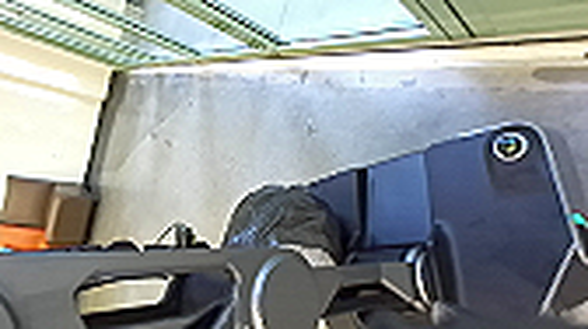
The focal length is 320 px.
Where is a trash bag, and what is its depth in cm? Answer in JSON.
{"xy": [281, 218], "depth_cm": 57.7}
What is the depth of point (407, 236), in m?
0.693
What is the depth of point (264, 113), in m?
1.631
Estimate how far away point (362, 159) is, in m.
1.139
